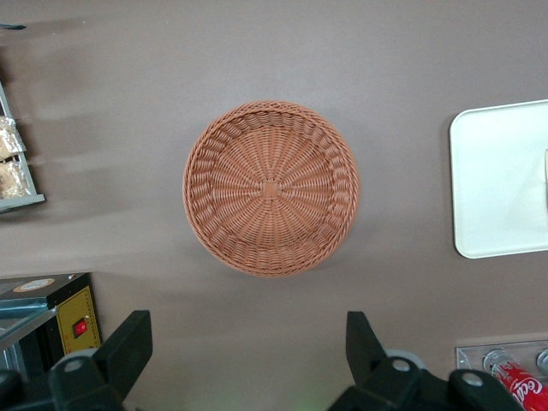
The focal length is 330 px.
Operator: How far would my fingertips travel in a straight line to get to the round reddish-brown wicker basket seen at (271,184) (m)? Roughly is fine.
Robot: Estimated at 0.44 meters.
